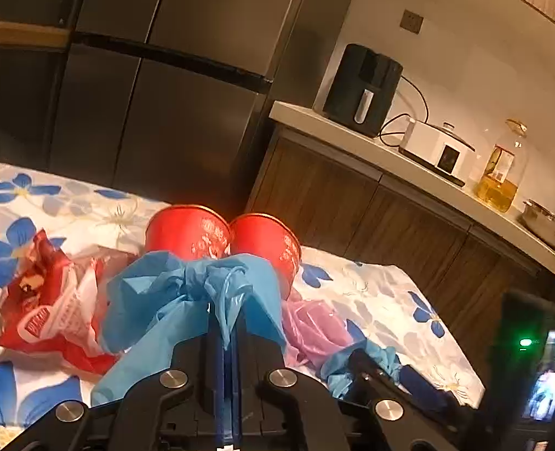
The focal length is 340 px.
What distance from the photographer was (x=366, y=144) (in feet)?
2.727

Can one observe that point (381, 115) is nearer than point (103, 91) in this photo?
No

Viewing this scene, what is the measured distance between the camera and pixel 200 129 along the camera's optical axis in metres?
0.813

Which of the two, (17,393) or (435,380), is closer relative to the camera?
(17,393)

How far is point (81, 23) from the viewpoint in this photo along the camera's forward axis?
0.812 m

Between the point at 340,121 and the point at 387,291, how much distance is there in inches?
30.42

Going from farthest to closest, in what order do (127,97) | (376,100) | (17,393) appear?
(376,100)
(127,97)
(17,393)

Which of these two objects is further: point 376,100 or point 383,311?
point 376,100

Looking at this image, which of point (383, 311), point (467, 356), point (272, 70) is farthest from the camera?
point (467, 356)

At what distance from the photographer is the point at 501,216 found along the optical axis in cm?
77.7

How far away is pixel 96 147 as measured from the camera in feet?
3.001

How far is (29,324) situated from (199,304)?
10.2 centimetres

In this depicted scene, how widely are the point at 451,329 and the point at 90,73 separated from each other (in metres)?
1.355

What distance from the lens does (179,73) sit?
779mm

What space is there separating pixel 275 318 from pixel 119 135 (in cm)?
93.2

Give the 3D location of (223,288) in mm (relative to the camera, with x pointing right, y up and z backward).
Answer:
(-19, -22, -118)

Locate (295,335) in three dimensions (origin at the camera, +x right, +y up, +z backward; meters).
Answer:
(0.016, -0.088, -0.263)

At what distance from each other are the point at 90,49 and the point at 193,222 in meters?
0.922

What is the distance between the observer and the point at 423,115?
4.090ft

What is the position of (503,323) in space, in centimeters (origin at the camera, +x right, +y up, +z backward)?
(11.0, -4.5, -13.1)

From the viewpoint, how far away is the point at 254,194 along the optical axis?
0.971 m

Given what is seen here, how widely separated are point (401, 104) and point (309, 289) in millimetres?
1153

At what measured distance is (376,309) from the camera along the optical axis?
431 mm
